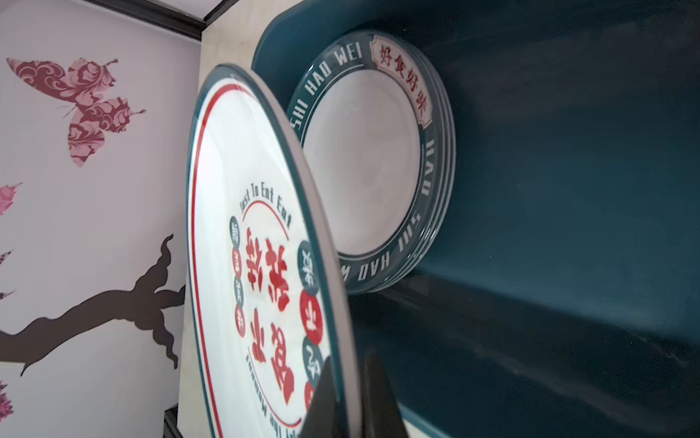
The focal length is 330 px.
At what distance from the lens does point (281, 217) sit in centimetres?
12.9

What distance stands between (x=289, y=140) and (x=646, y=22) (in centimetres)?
19.5

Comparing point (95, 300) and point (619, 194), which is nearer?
point (619, 194)

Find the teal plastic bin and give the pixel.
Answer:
(610, 156)

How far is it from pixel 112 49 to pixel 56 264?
0.36m

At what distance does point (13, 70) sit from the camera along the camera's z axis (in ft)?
1.65

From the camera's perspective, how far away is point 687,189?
152 mm

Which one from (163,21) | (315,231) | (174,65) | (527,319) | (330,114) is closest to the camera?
(315,231)

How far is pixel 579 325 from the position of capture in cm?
18.7

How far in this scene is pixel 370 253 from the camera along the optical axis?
25.8cm

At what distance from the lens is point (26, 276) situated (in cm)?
54.8

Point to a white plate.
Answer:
[250, 258]

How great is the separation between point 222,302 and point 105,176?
54.3 centimetres

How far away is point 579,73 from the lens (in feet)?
0.59

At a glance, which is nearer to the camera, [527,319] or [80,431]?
[527,319]

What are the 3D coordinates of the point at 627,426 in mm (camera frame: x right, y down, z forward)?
(132, 91, 167)

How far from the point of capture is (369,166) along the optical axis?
26.2 centimetres

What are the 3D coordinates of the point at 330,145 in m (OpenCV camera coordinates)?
(-0.017, -0.064, 0.298)

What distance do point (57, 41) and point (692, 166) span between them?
31.24 inches
